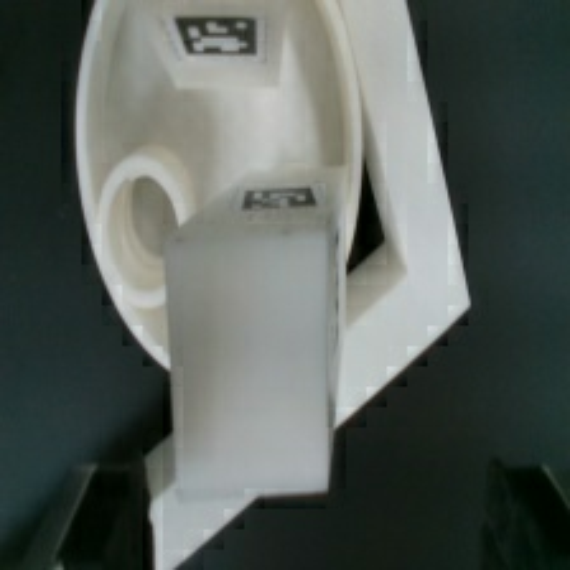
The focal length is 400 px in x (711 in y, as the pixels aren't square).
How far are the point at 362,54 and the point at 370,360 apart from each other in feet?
0.216

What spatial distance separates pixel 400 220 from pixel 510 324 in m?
0.084

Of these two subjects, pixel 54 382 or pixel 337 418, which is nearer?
pixel 337 418

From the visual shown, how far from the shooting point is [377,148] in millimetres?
147

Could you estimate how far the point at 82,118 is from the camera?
0.456 feet

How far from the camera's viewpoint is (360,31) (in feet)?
0.457

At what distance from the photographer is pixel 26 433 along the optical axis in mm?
187

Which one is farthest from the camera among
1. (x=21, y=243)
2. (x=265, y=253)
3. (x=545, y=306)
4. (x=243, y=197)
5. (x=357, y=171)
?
(x=545, y=306)

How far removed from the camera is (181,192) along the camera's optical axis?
147mm

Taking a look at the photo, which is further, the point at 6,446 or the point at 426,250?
the point at 6,446

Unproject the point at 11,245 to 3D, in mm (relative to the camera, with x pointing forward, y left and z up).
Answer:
(173, 119, 8)

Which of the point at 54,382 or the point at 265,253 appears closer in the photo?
the point at 265,253

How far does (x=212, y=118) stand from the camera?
0.161 metres

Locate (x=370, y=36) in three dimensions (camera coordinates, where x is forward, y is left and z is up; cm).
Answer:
(14.0, -2.8, 4.8)

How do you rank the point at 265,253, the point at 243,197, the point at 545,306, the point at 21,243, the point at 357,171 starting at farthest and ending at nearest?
the point at 545,306
the point at 21,243
the point at 357,171
the point at 243,197
the point at 265,253

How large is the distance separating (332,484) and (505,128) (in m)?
0.125

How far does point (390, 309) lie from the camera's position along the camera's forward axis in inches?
6.22

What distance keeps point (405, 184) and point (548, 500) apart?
0.290 feet

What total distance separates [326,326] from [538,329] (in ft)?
0.525

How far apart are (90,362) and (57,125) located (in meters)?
0.060

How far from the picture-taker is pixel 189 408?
89mm

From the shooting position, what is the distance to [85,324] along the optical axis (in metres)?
0.180

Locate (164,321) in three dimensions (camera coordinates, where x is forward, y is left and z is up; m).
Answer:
(0.159, 0.049, -0.009)
